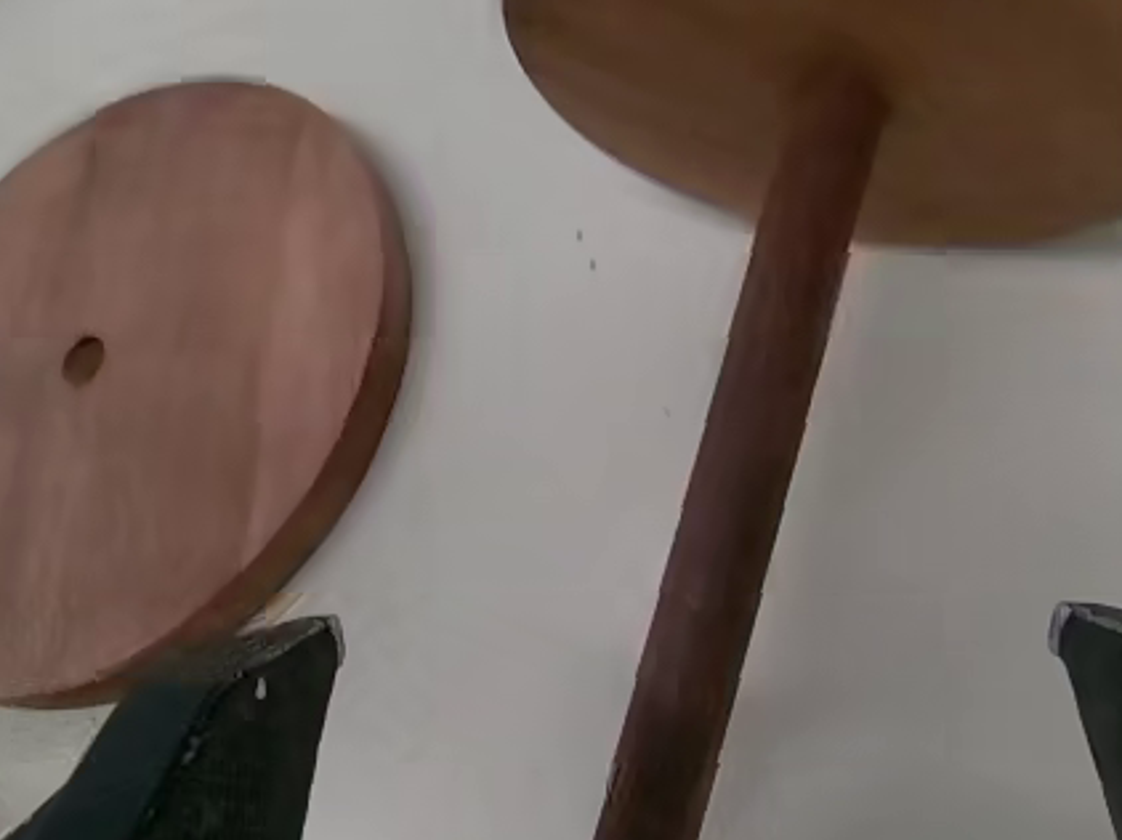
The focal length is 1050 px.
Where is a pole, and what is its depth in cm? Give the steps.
Position in the image: (721, 591)
Opposite edges: (652, 624), (745, 649)
Size in pixels = √((745 - 652)² + (649 - 624)²) = 96 px
Physical size ≈ 1.1 cm
Distance = focal length × physical size / size in pixels = 1050 × 1.1 / 96 = 12.0 cm
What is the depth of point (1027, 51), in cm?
11.7
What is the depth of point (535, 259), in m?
0.203
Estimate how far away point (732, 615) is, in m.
0.116
